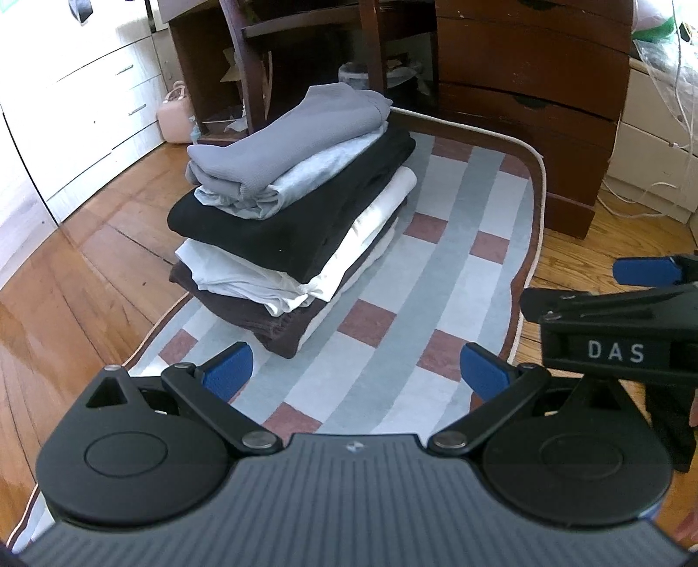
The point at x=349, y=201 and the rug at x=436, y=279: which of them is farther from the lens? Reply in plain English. As for the point at x=349, y=201 and the rug at x=436, y=279, the farther away is the rug at x=436, y=279.
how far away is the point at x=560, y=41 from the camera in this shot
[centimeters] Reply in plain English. Looking through the camera, the point at x=560, y=41 is about 35 centimeters away.
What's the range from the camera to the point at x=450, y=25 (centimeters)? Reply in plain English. Relative to the camera, the point at x=450, y=25 sits at a depth of 44 centimeters.
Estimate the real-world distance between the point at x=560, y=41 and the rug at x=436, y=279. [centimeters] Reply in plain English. Going straight from the point at x=560, y=41 to the rug at x=436, y=279 covers 49 centimeters.
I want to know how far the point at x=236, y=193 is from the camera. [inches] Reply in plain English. The point at x=236, y=193 has a depth from the camera of 13 inches.
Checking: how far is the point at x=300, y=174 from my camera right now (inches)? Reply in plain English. The camera sees the point at x=300, y=174 at a depth of 14 inches.
